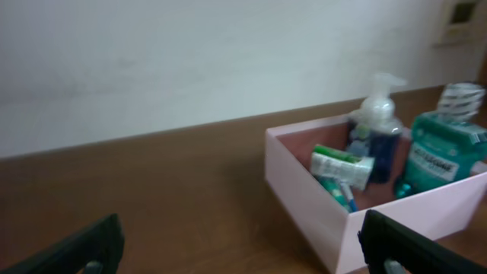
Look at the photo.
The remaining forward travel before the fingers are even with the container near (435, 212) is 5.2 inches.
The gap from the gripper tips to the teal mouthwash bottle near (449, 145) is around 11.2 inches.
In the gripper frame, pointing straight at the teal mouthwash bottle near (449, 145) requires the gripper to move down.
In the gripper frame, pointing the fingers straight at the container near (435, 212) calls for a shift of 8.2 inches right and 4.6 inches down.
